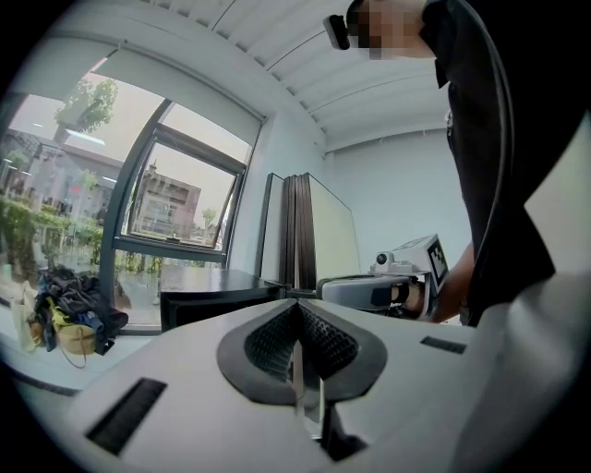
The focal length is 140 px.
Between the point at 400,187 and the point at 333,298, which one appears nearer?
the point at 333,298

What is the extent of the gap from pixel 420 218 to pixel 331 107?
1.64 metres

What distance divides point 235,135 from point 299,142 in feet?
2.47

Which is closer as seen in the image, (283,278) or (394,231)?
(283,278)

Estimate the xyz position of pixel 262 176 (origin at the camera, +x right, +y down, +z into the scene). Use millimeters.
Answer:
(-279, -476, 1096)

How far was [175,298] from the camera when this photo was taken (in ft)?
0.78

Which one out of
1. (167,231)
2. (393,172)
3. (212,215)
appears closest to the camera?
(167,231)

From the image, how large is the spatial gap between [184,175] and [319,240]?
1.19 m

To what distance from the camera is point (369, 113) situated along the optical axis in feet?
4.18

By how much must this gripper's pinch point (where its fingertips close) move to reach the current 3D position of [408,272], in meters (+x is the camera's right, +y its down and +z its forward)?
(0.134, -0.005, 0.034)

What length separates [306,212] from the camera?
3.051 feet

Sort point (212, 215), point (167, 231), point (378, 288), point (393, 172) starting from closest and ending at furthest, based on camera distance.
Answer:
point (378, 288), point (167, 231), point (212, 215), point (393, 172)

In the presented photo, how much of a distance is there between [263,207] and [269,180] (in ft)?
0.78

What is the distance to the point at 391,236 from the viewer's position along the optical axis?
1.30 metres

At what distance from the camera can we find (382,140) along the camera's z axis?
1.47m

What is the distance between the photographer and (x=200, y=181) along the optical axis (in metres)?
1.03

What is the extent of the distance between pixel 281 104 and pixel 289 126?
0.27 metres

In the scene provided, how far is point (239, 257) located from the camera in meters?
1.01

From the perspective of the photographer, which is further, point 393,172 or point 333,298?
point 393,172

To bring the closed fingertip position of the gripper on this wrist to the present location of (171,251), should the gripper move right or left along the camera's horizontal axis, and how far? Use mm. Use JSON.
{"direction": "left", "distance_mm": 936}

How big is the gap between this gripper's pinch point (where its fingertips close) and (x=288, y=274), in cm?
85.7

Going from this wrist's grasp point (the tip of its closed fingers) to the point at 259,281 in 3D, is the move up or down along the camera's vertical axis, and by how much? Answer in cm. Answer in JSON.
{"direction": "down", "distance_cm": 13.2}

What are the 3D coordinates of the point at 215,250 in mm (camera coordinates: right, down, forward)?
(-689, 145, 1092)

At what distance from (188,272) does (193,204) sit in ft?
2.77

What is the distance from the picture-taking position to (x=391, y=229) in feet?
4.29

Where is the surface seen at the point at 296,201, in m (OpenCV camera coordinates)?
(0.005, -0.237, 1.009)

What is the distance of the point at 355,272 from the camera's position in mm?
1292
